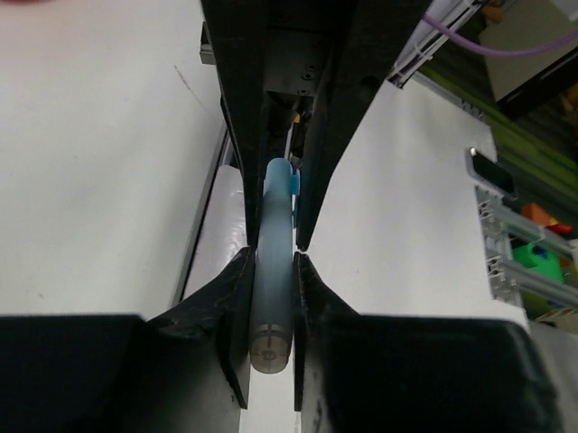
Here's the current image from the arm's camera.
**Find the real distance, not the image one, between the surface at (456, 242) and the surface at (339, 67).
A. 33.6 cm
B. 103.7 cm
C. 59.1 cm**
C

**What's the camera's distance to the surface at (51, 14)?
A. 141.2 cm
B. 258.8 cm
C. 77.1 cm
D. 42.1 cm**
D

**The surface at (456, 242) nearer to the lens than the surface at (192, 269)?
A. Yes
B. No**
B

